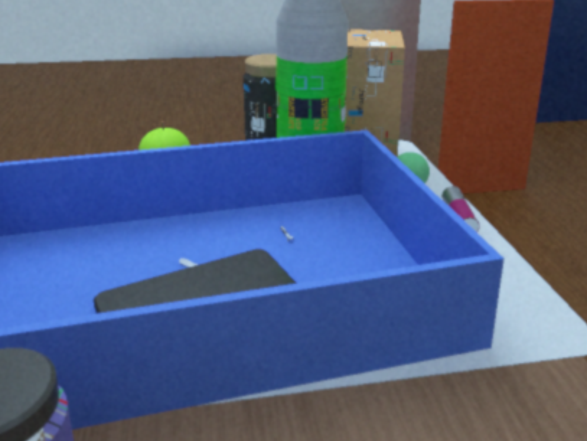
Estimate the camera's range to the bottle at pixel (312, 38). Use millimeters.
~575 millimeters
How far from the camera would you say the box at pixel (375, 84) is? Use millimeters.
~646 millimeters
If you measured from the camera, would the point at (498, 437) or the battery at pixel (460, 206) be closer?
the point at (498, 437)
depth from camera for the point at (566, 418)
Use millimeters.
~389 millimeters
